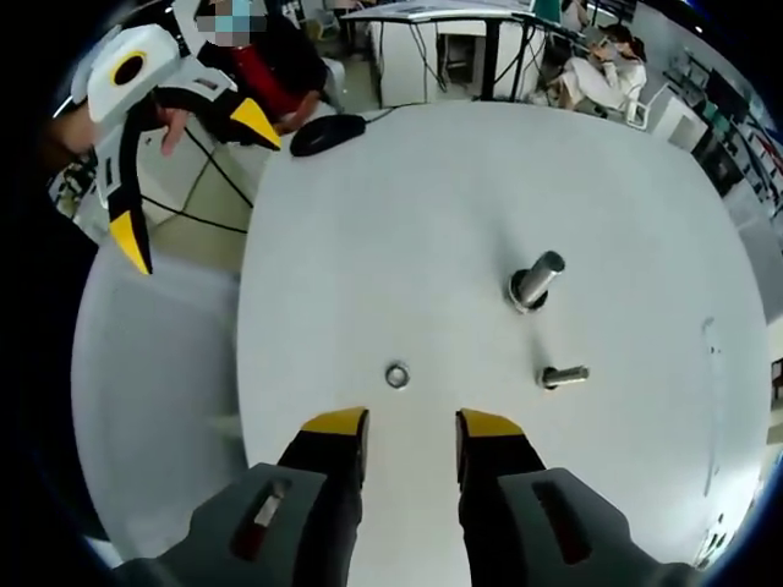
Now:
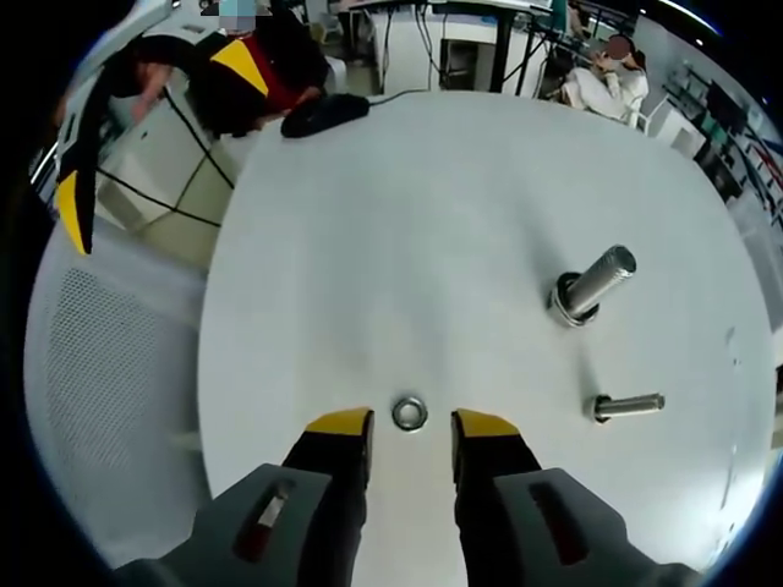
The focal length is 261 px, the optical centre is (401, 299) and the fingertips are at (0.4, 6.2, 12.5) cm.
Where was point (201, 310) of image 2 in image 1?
[236, 310]
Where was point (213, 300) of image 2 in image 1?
[247, 303]
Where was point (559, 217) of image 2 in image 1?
[524, 220]
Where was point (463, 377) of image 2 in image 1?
[436, 351]
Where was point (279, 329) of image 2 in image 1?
[302, 322]
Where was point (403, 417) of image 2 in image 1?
[393, 377]
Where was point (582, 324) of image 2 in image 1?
[534, 311]
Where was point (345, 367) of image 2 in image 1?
[350, 354]
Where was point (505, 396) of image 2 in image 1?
[469, 370]
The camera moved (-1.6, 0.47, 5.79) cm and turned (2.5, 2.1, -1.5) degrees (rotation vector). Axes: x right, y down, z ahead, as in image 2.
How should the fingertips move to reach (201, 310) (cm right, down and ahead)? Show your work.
In image 1: (236, 310)
Lens distortion: too large to triangulate
Depth ≈ 17.3 cm
Right of the camera ≈ -17.0 cm
Down from the camera ≈ 0.9 cm
From the fingertips = (right, down, depth) − fingertips = (-17.0, 0.9, 17.3) − (0.4, 6.2, 12.5) = (-17.4, -5.3, 4.8) cm
Between the fingers? no
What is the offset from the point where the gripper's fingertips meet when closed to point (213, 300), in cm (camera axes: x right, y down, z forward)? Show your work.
In image 1: (247, 303)
Lens distortion: too large to triangulate
Depth ≈ 16.8 cm
Right of the camera ≈ -15.0 cm
Down from the camera ≈ 0.1 cm
From the fingertips = (right, down, depth) − fingertips = (-15.0, 0.1, 16.8) − (0.4, 6.2, 12.5) = (-15.4, -6.1, 4.3) cm
Between the fingers? no
